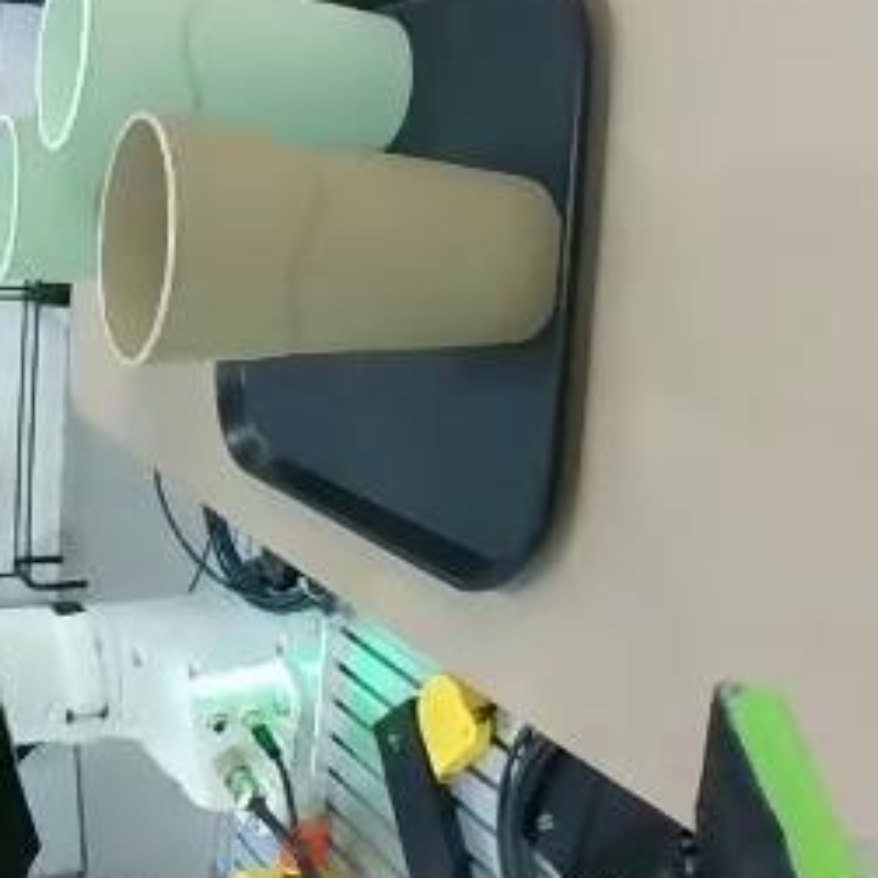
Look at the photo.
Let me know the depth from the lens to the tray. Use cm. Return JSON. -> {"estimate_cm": 55}
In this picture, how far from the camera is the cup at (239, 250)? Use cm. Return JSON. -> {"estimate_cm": 40}
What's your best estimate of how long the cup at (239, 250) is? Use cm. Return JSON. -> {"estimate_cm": 17}
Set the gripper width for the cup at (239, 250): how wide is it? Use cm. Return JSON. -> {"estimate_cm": 7}
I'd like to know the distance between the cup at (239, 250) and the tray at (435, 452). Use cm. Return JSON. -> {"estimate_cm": 18}
